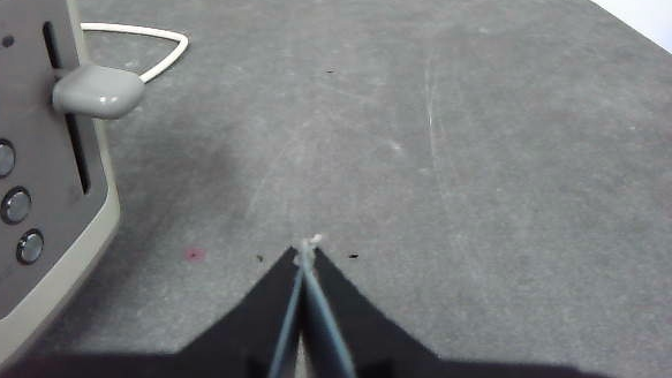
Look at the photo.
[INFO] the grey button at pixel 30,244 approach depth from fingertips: 0.063m
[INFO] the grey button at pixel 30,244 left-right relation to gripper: left
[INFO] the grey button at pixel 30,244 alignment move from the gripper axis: left 0.110m and down 0.034m
